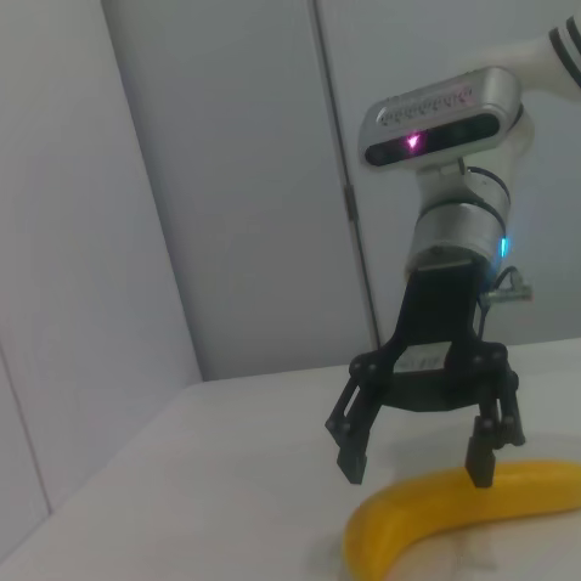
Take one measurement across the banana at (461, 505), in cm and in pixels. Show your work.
Real size ~ 17.8 cm
Opposite edges: (343, 549), (577, 463)
Apparent size = sqrt((577 - 343)**2 + (549 - 463)**2) = 249 px
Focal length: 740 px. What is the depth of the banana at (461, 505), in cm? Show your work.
Distance from the camera = focal length * real size / apparent size = 740 * 17.8 / 249 = 52.9 cm
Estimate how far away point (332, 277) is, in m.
0.953
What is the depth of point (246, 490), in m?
0.650
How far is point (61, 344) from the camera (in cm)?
76.4
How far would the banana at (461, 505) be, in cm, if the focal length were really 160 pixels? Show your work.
Distance from the camera = focal length * real size / apparent size = 160 * 17.8 / 249 = 11.4 cm
